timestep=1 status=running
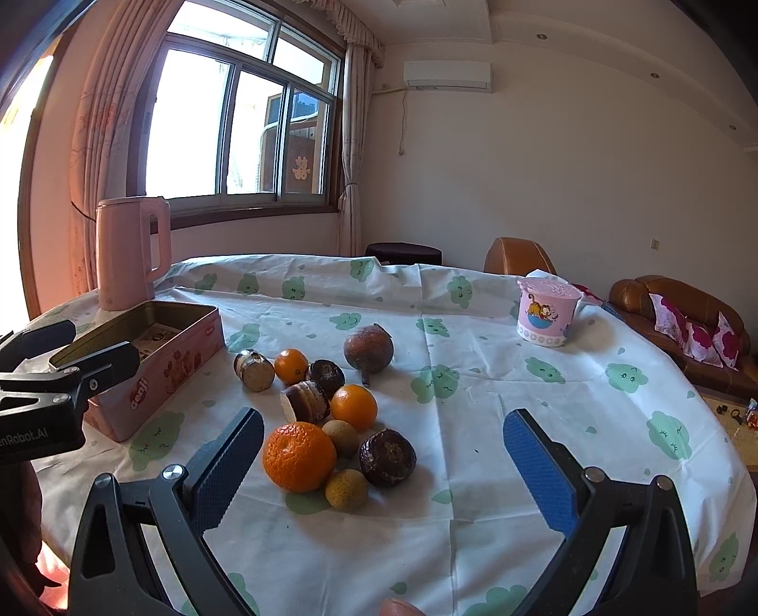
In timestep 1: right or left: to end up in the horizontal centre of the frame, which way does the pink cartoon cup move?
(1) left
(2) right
1
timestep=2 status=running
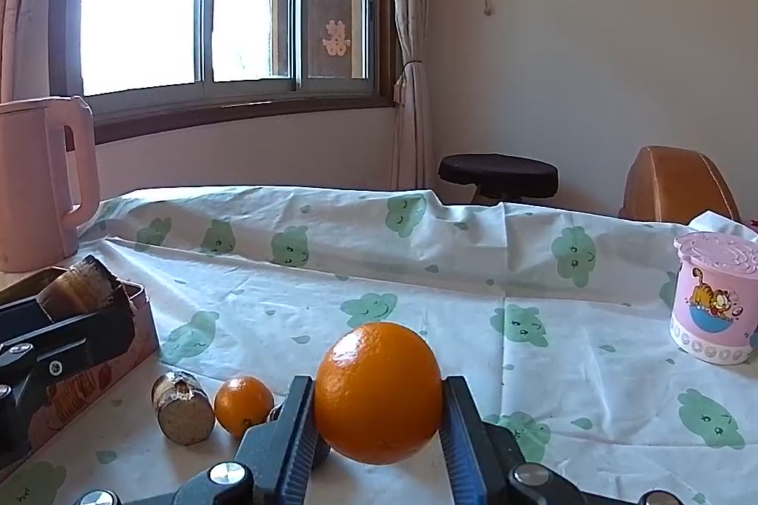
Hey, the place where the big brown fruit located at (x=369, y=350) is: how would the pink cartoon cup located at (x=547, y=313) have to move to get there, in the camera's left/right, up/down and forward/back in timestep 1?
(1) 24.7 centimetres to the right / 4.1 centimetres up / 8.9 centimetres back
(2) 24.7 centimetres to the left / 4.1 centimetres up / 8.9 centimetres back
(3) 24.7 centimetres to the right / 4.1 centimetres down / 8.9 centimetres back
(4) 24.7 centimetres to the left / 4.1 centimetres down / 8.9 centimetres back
4
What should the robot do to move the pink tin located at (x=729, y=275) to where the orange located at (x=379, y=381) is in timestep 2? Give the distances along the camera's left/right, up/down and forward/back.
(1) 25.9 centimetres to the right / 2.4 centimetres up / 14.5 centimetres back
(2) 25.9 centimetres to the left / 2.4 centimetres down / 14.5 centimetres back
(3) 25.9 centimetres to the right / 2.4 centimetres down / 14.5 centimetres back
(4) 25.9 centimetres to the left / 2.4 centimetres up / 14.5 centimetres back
2
